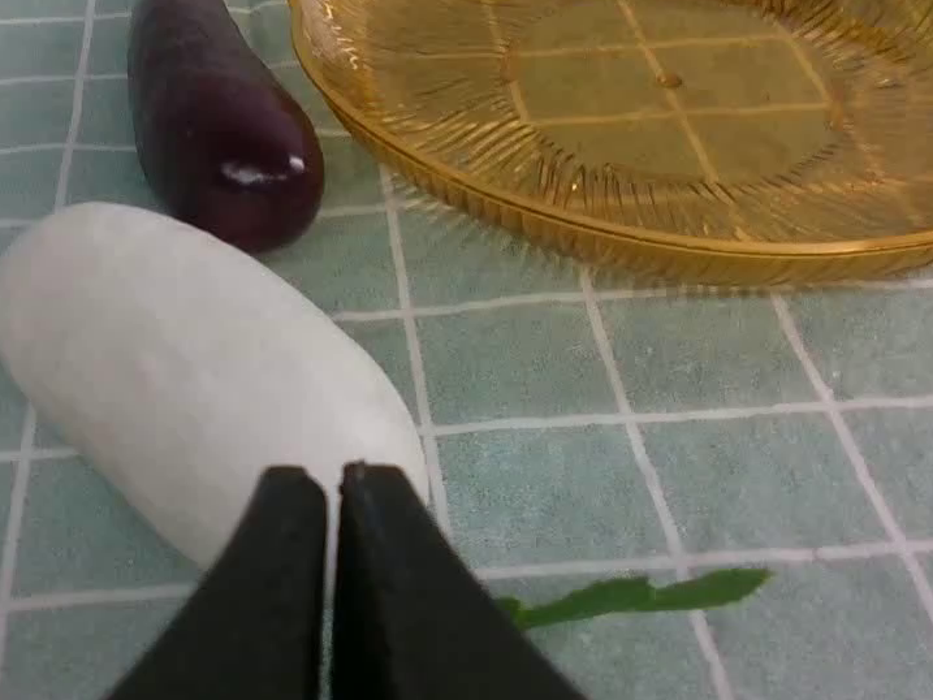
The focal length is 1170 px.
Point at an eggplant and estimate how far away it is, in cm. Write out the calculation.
Location: (217, 116)
Edge pixels: (137, 148), (267, 68)
Apparent span = sqrt((267 - 137)^2 + (148 - 68)^2) = 153 px
True span ≈ 4.3 cm
Distance = focal length * true span / apparent span = 1170 * 4.3 / 153 = 32.9 cm
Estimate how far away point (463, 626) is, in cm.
8.5
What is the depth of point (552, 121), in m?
0.367
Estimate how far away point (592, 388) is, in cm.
28.7
